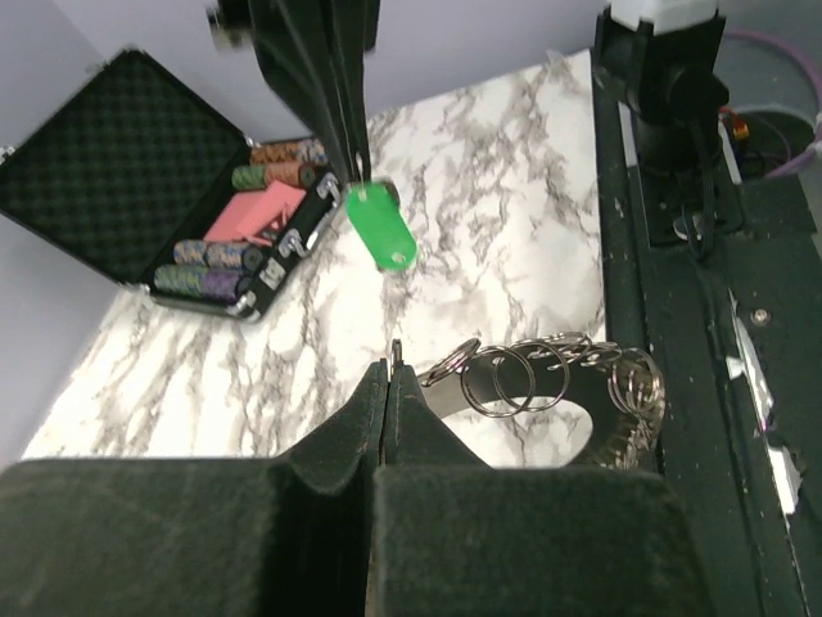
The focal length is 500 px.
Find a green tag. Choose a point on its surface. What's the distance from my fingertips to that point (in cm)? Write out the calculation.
Where the fingertips would meet: pixel (392, 378), depth ≈ 14.9 cm
Green tag: pixel (373, 208), depth ≈ 22.9 cm
Forward = object depth - fingertip depth = 22.9 - 14.9 = 8.0 cm
Right of the fingertips ≈ -1.2 cm
Down from the fingertips ≈ -6.7 cm
Distance = √(forward² + right² + down²) = √(8.0² + (-1.2)² + (-6.7)²) = 10.5 cm
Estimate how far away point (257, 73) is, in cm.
78.7
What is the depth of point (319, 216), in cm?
63.3
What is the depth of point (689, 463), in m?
0.322
